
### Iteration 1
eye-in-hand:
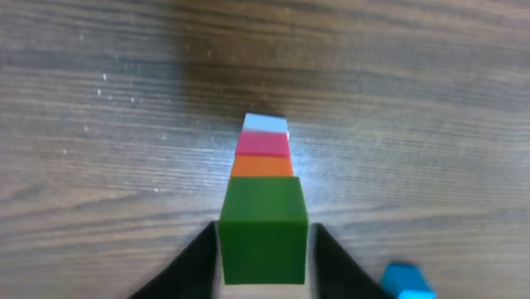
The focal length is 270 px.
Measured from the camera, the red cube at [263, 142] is 13.5 cm away.
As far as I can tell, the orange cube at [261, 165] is 11.3 cm from the camera.

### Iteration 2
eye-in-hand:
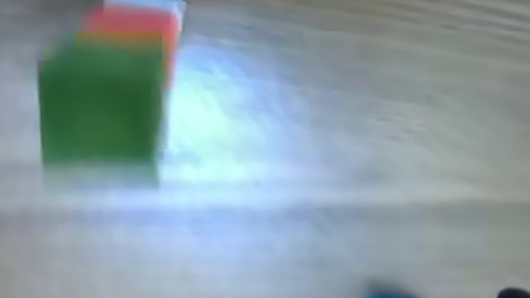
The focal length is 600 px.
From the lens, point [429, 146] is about 24.9 cm away.

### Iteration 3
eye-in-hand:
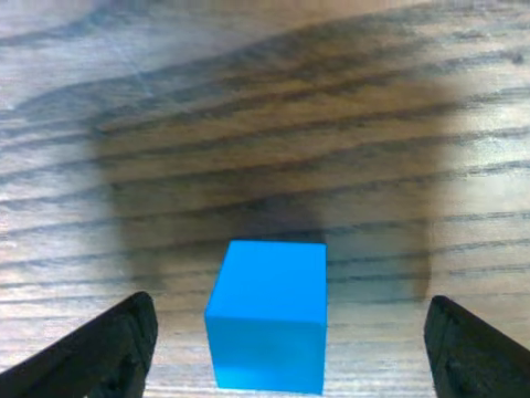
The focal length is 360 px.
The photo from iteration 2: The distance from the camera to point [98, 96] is 12.6 cm.
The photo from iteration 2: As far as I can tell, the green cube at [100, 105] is 12.6 cm from the camera.

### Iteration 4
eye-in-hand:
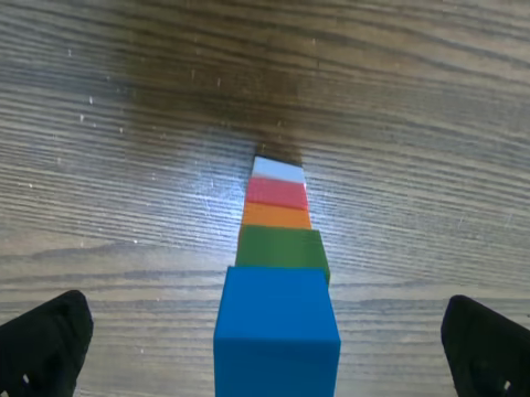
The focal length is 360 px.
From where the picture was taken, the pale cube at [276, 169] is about 18.2 cm away.
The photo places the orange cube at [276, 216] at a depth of 13.2 cm.
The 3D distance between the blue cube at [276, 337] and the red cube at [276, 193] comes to 8.1 cm.
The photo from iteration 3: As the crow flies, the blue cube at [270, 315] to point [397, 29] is 6.2 cm.
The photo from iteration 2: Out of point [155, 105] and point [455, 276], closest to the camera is point [155, 105].
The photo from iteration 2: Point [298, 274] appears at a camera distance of 26.6 cm.
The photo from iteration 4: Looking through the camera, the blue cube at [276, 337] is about 7.8 cm away.
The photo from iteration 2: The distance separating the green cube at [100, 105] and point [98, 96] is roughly 0.2 cm.
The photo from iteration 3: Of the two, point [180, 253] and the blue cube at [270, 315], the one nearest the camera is the blue cube at [270, 315].
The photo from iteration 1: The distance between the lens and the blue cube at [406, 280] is 20.7 cm.
